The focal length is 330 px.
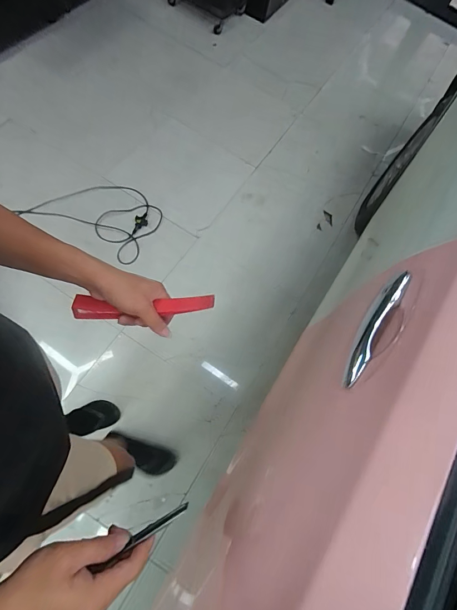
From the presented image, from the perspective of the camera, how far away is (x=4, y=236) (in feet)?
1.352

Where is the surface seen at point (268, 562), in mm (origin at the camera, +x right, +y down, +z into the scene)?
(127, 811, 1046)

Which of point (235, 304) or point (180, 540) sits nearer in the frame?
point (180, 540)

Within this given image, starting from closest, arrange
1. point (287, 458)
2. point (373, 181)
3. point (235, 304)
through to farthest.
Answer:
point (287, 458) < point (235, 304) < point (373, 181)

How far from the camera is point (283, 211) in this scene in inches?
73.11

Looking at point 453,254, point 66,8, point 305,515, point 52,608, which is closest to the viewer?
point 52,608

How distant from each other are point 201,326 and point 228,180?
0.923 meters

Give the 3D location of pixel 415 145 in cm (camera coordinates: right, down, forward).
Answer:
(85.1, -72.4, 150.9)

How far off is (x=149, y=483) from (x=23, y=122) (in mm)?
1837

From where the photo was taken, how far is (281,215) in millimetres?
1850

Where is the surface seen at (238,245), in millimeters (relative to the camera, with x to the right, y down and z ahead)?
(53, -323, 1795)

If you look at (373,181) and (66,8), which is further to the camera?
(66,8)

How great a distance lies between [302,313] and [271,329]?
173 millimetres

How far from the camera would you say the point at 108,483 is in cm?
65.7

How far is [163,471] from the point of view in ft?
4.100

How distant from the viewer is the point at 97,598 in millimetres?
306

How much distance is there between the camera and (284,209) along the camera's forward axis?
6.100 feet

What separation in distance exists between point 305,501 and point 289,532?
0.107 meters

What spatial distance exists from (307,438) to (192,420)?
456 millimetres

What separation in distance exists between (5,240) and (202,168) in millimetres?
1728

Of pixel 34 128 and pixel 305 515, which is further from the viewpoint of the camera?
pixel 34 128

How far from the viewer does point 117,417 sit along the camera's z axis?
1300 millimetres

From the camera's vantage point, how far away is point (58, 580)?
0.304 meters
